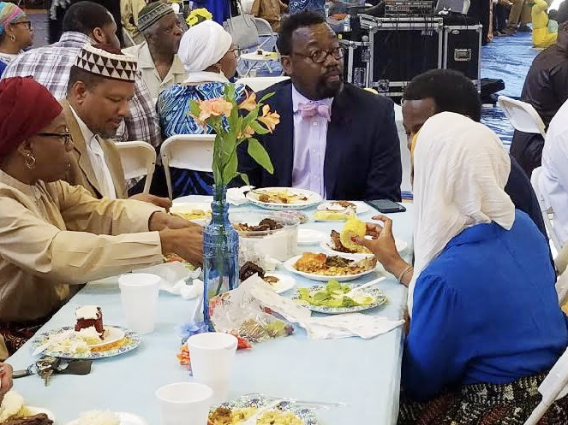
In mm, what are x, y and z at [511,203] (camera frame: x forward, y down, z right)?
(2446, -24, 551)

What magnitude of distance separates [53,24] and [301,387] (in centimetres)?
547

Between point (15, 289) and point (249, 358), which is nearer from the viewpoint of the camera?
point (249, 358)

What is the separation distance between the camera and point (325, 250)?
10.4 ft

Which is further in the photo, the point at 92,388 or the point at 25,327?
the point at 25,327

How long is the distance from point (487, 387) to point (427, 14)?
7711 mm

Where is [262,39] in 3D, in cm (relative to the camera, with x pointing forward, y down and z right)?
(1119, -198, -24)

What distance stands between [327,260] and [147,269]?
551 millimetres

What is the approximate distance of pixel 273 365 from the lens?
7.33 feet

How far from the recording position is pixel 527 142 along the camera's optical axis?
5387mm

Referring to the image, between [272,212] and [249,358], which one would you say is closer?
[249,358]

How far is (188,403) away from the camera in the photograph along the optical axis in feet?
5.56

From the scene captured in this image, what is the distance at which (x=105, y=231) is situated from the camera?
3233 millimetres

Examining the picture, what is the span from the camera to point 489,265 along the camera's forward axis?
2425 mm

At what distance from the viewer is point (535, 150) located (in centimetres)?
532

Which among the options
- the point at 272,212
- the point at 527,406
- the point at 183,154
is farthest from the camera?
the point at 183,154

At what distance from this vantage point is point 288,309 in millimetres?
2515

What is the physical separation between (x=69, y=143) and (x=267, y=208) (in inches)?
40.2

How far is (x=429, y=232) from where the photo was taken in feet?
8.25

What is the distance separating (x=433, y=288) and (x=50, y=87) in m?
2.91

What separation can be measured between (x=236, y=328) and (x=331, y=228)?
3.82ft

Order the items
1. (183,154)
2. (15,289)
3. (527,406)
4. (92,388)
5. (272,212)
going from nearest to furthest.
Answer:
(92,388) < (527,406) < (15,289) < (272,212) < (183,154)

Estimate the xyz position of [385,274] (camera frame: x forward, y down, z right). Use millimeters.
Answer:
(2958, 183, 299)
